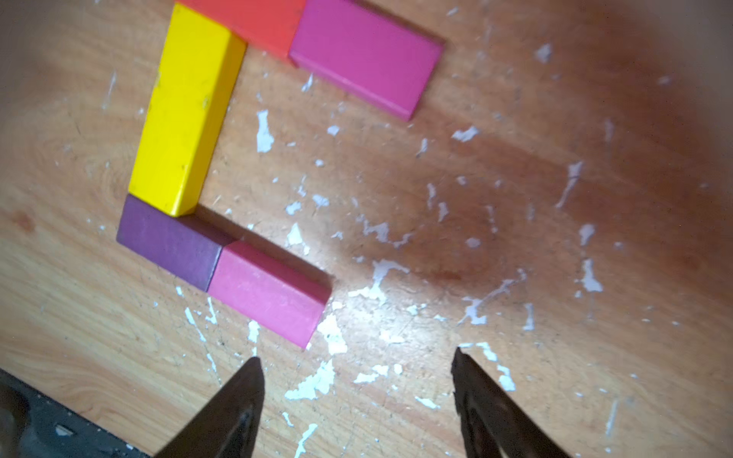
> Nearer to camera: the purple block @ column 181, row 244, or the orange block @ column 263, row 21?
Should be the orange block.
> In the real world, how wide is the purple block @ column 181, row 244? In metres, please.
About 0.029 metres.
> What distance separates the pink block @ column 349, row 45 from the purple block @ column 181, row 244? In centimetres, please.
Just about 12.6 centimetres.
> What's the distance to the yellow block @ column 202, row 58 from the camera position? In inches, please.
Around 4.9 inches.
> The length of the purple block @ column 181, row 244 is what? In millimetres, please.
About 61 millimetres, I think.
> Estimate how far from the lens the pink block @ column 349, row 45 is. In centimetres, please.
Estimated at 11.3 centimetres.
